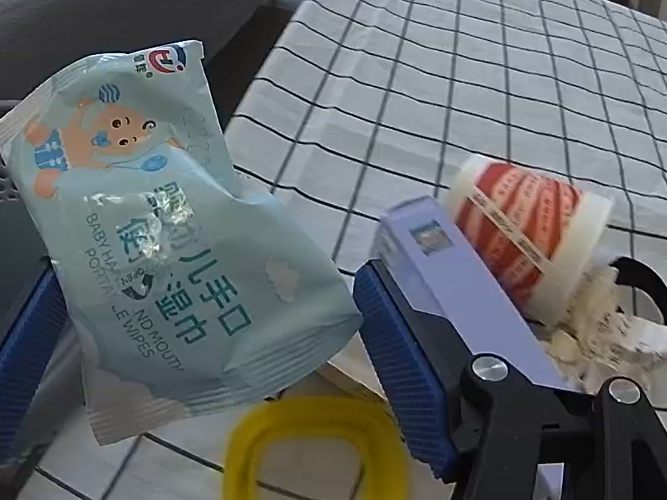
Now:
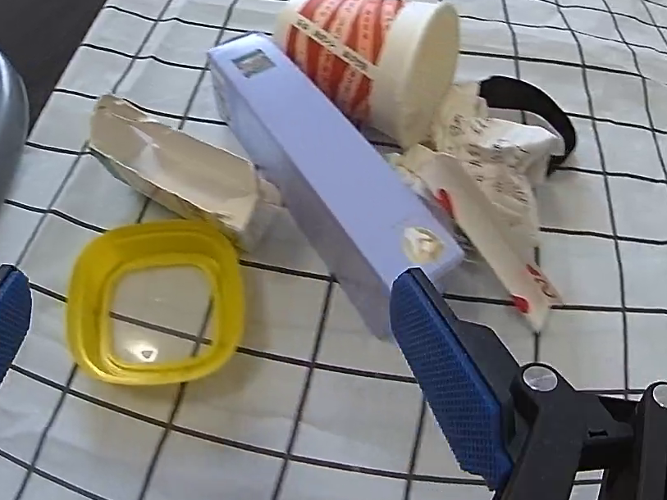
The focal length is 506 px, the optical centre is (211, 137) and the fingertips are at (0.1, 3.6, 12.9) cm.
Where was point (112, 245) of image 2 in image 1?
[269, 415]
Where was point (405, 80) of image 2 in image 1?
[575, 281]
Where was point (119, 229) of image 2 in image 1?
[280, 401]
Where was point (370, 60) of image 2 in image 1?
[545, 254]
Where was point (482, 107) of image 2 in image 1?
[616, 296]
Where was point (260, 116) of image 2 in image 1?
[436, 296]
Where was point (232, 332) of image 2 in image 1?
out of view
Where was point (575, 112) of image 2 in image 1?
out of view
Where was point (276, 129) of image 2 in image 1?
[450, 313]
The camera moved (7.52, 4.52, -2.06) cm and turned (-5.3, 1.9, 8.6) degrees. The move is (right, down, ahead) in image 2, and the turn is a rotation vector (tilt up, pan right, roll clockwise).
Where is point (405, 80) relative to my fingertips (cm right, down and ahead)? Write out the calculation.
Same point in image 1: (575, 281)
Lens distortion: too large to triangulate
Depth ≈ 19.7 cm
Right of the camera ≈ 8.0 cm
Down from the camera ≈ -2.3 cm
Offset = (right, down, depth) − fingertips = (8.0, -2.3, 19.7) − (0.1, 3.6, 12.9) = (7.9, -5.9, 6.8) cm
Is that point where the fingertips would close? no
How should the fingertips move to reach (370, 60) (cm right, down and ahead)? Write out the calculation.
Same point in image 1: (545, 254)
Lens distortion: too large to triangulate
Depth ≈ 20.8 cm
Right of the camera ≈ 6.8 cm
Down from the camera ≈ -3.3 cm
Offset = (right, down, depth) − fingertips = (6.8, -3.3, 20.8) − (0.1, 3.6, 12.9) = (6.7, -6.9, 7.9) cm
Is that point where the fingertips would close? no
